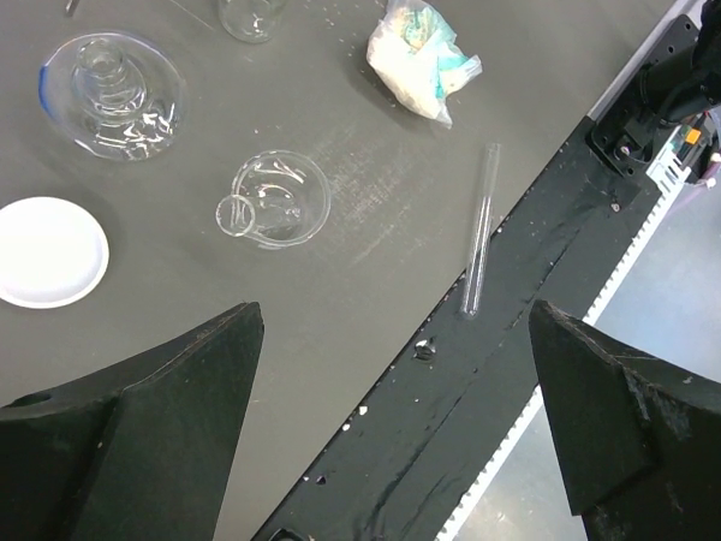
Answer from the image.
The small plastic bag @ (415, 57) doesn't move. Which way, right or left, does the white dish @ (54, 251) need to travel in the image to reach it? Answer: right
To head to the small plastic bag @ (415, 57), should the white dish @ (54, 251) move down or up in the image? Answer: up
